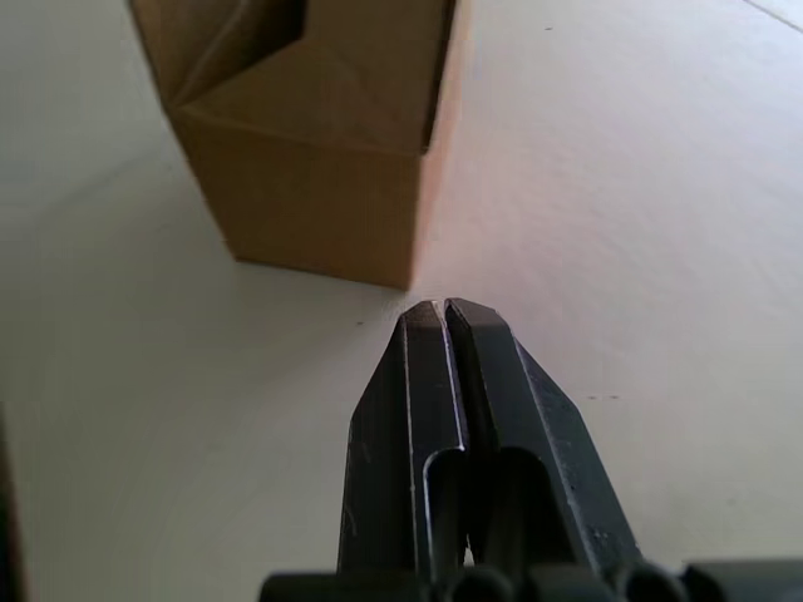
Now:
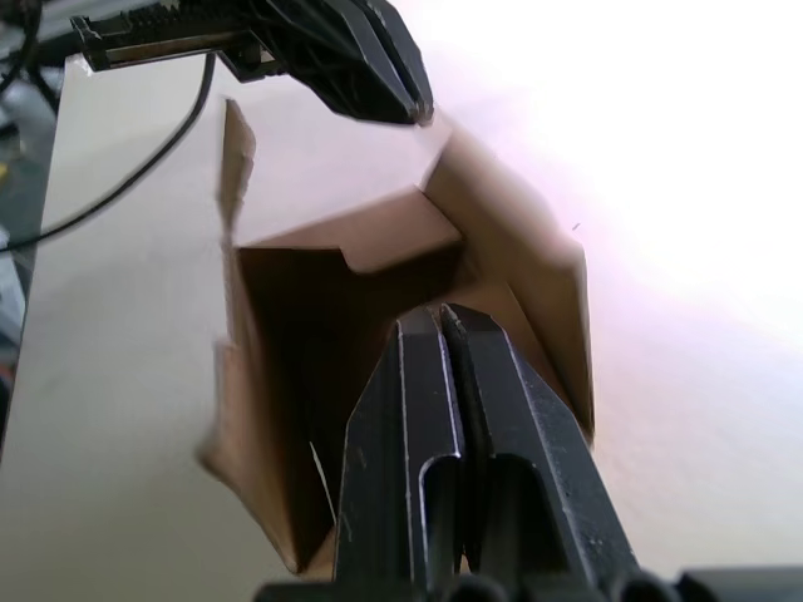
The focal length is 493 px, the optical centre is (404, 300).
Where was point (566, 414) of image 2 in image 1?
on the gripper
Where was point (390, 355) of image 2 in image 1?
on the gripper
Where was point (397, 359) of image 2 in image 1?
on the gripper
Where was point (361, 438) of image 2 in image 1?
on the gripper
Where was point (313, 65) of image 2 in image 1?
out of view
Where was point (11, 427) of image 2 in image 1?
out of view
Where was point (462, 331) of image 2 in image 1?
on the gripper
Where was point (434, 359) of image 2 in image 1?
on the gripper
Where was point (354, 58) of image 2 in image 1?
out of view
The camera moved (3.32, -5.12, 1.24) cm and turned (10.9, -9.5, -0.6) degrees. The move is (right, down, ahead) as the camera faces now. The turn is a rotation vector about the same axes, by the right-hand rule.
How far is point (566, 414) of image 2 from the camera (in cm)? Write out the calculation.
Match in image 1: it moves with the camera, so can't triangulate
Estimated depth ≈ 6.5 cm
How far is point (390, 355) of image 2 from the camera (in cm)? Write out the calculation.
Match in image 1: it moves with the camera, so can't triangulate
Estimated depth ≈ 7.3 cm
